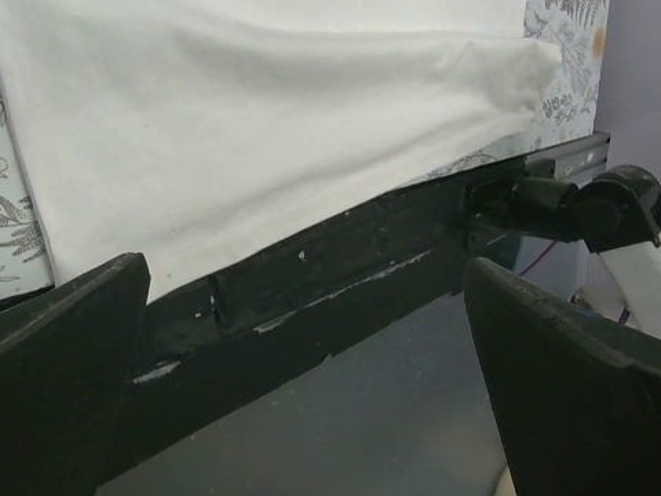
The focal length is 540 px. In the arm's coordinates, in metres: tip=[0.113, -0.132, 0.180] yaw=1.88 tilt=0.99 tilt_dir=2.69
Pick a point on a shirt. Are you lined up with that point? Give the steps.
Shirt: at (251, 46)
Going straight down, the gripper lands at: (64, 186)
Offset right in the image ≈ 0.113 m
Offset up in the image ≈ 0.069 m
Image right, in the arm's axes = (cos(yaw), sin(yaw)) = (cos(1.88), sin(1.88)) = (-0.304, 0.953)
Image up, in the arm's axes = (-sin(yaw), cos(yaw)) = (-0.953, -0.304)
Move = offset right × image right + offset up × image up = 0.113 × (-0.304, 0.953) + 0.069 × (-0.953, -0.304) = (-0.100, 0.087) m
New position = tip + move = (0.113, -0.132) + (-0.100, 0.087) = (0.013, -0.045) m
Distance to move = √((-0.100)² + 0.087²) = 0.133 m
Lined up (within 0.02 m)? 0.133 ≥ 0.02, so no
